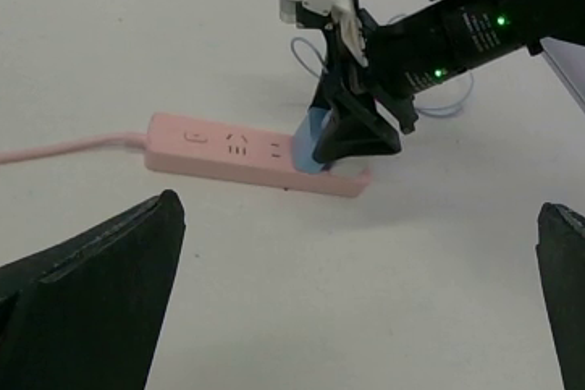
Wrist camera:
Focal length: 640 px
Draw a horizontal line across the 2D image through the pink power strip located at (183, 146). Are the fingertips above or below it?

below

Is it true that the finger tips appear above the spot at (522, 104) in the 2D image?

no

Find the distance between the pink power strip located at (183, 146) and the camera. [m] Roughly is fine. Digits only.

0.53

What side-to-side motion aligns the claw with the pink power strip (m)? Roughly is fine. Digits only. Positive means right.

-0.17

